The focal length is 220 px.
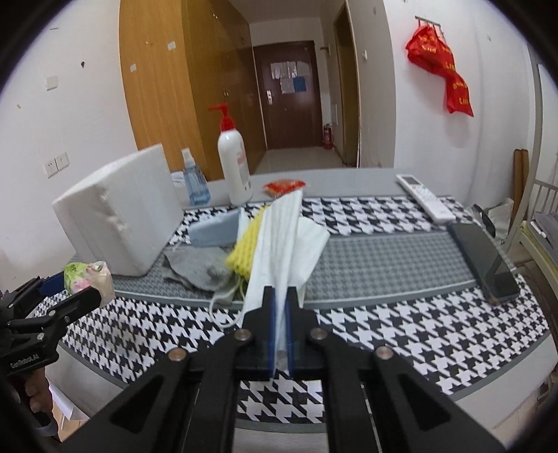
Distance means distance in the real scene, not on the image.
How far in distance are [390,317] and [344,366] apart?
159 mm

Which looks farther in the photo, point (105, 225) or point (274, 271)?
point (105, 225)

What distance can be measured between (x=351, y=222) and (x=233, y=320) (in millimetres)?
228

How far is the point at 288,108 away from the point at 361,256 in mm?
3742

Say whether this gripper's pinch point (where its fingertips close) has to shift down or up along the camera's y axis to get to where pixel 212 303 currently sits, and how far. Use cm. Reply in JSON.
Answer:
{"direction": "down", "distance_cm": 3.4}

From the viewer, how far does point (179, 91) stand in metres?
1.071

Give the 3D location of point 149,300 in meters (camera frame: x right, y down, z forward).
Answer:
(-0.173, 0.085, 0.238)

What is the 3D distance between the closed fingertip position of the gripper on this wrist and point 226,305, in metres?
0.121

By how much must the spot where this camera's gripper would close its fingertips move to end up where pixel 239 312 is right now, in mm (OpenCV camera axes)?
(-44, 44, 88)

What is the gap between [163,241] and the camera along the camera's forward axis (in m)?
0.329

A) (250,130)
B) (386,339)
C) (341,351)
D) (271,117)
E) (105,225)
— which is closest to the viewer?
(341,351)

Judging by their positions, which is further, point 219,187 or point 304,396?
point 219,187

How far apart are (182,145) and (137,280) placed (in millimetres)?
1361

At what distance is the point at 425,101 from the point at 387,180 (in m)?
1.044

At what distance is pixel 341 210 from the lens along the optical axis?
35.7 cm

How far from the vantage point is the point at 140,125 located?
1.205 m

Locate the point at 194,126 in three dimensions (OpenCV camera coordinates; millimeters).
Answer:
(-579, -755, 1233)

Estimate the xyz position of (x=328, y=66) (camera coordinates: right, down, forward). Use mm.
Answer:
(781, -2708, 2509)

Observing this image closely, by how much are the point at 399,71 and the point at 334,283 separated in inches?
52.19

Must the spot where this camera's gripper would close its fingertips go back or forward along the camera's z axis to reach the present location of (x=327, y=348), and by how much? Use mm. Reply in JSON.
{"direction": "back", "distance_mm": 60}

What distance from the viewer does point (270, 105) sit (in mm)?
3234

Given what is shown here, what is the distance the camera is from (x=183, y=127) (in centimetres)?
123.6

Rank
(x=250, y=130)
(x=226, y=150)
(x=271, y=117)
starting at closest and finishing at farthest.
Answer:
1. (x=226, y=150)
2. (x=250, y=130)
3. (x=271, y=117)

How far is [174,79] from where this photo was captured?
1014 mm

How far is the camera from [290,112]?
3287mm

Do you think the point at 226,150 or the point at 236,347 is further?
the point at 226,150

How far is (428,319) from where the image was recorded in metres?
0.170
